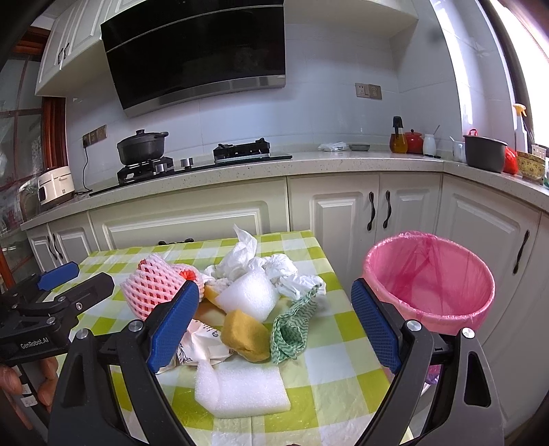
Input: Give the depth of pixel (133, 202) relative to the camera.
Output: It's about 56.2 centimeters away.
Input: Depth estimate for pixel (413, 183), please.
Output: Its depth is about 60.7 centimeters.
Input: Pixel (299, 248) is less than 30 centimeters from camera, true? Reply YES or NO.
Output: NO
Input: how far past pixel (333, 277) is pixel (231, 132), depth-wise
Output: Approximately 64.4 centimeters.
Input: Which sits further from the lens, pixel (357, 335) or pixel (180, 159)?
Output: That's pixel (180, 159).
